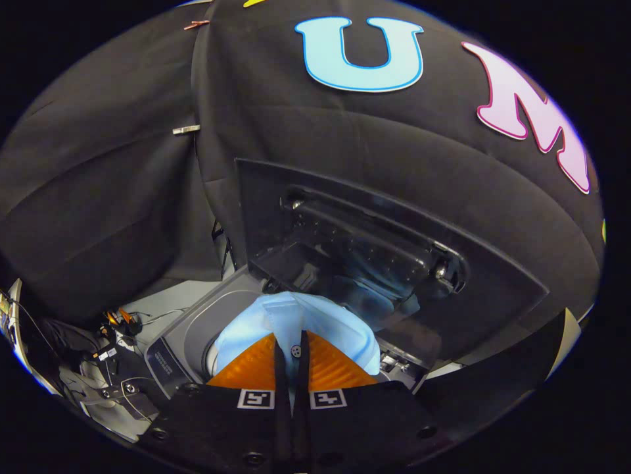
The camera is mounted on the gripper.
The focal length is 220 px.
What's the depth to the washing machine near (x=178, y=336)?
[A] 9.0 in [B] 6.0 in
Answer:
A
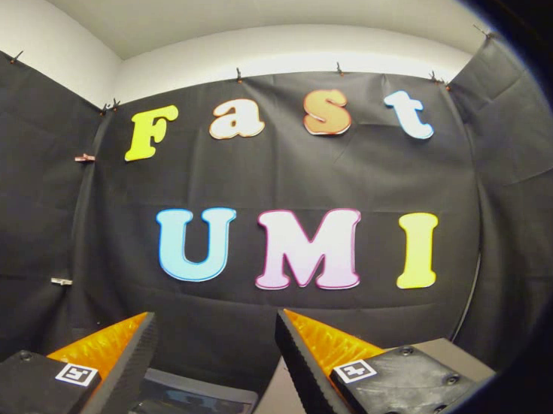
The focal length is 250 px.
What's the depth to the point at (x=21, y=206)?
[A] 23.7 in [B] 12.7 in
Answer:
A
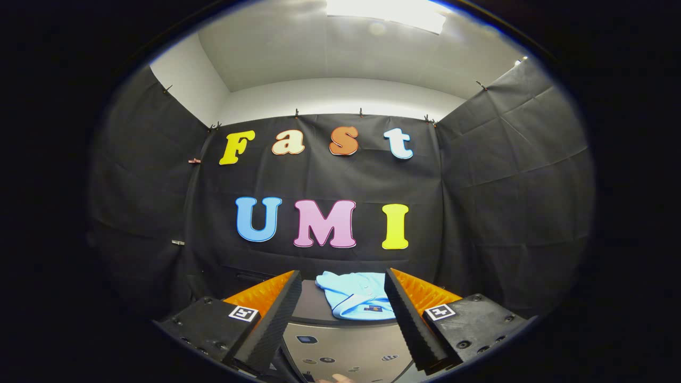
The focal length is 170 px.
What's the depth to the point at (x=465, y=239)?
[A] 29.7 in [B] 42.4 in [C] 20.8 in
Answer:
A
